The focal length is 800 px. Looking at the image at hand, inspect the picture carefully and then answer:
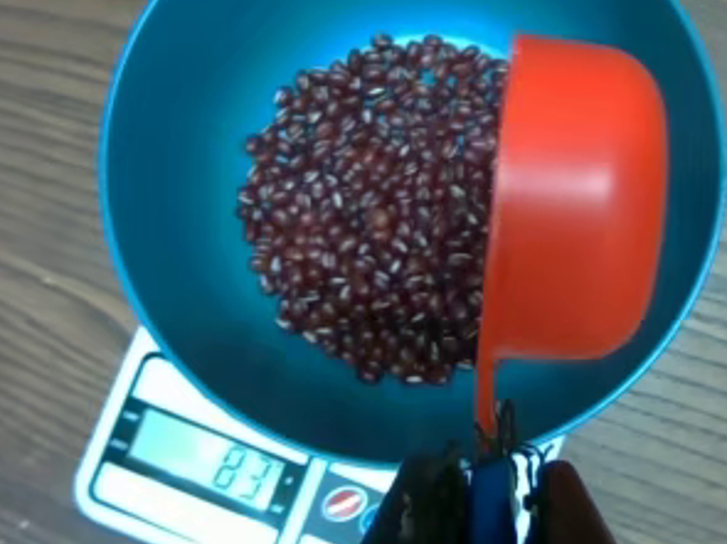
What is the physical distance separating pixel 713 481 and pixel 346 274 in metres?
0.162

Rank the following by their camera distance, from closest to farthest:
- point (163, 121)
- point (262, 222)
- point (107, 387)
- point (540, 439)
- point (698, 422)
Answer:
point (540, 439)
point (163, 121)
point (262, 222)
point (698, 422)
point (107, 387)

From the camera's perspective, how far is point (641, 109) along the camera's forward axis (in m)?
0.130

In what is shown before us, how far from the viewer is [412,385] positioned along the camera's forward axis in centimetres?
25.8

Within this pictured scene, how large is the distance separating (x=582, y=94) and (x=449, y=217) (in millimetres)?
130

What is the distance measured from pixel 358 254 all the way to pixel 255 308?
36 millimetres

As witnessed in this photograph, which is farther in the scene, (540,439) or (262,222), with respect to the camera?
(262,222)

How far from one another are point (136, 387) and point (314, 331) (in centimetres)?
7.6

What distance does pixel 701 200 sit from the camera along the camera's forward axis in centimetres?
21.0

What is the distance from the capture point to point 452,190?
25.9 centimetres

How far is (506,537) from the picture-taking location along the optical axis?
79 mm

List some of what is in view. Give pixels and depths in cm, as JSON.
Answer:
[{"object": "red scoop", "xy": [572, 200], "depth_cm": 12.5}, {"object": "bowl", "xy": [178, 89], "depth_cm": 24.5}]

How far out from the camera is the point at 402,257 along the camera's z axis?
25.8 cm

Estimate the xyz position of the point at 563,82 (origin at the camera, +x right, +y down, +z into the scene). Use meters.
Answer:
(0.034, -0.032, 0.130)

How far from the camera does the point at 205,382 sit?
8.42 inches

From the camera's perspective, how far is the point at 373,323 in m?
0.259

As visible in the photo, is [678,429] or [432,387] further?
[678,429]

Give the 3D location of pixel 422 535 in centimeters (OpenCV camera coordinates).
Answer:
(0.6, 2.3, 7.3)
